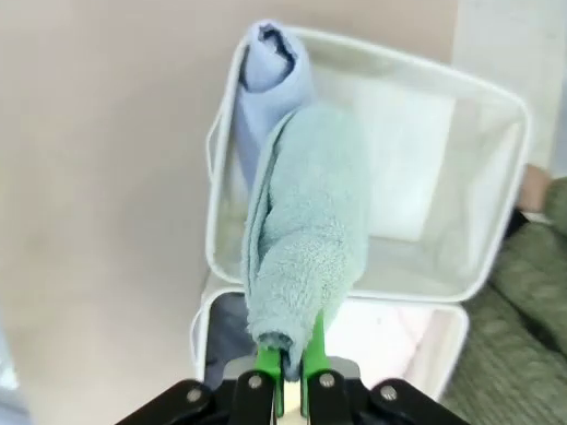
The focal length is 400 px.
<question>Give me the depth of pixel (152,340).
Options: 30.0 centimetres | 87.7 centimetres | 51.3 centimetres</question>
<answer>51.3 centimetres</answer>
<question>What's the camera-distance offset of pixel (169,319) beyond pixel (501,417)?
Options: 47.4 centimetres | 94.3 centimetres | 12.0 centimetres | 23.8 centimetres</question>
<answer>12.0 centimetres</answer>
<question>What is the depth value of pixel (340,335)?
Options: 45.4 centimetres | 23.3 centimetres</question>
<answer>45.4 centimetres</answer>
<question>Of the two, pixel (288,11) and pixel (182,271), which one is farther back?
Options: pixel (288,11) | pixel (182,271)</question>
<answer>pixel (182,271)</answer>
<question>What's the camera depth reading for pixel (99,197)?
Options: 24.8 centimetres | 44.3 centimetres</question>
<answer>44.3 centimetres</answer>
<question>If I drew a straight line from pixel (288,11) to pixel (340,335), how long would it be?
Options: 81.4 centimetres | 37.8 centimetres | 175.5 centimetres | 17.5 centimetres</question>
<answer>37.8 centimetres</answer>
